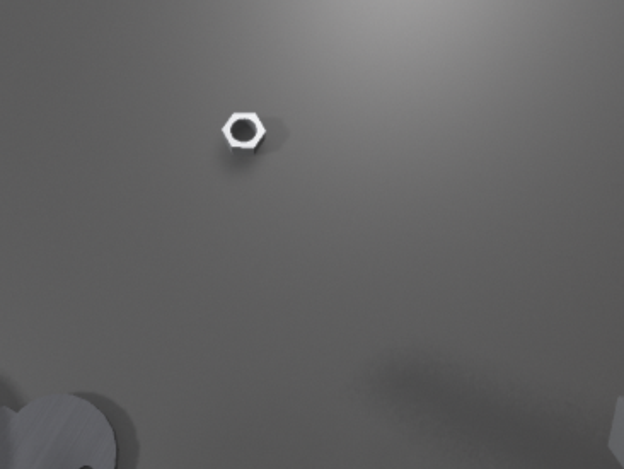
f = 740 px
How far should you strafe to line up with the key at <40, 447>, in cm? For the key at <40, 447>: 4.2cm to the left.
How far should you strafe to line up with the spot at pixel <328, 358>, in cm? For the spot at pixel <328, 358>: 2.3cm to the right.
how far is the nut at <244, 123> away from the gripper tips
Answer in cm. Estimated at 10.3cm.
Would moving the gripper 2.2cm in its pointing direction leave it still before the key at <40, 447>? Yes.
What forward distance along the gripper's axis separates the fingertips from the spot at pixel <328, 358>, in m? That'd be 0.062m.
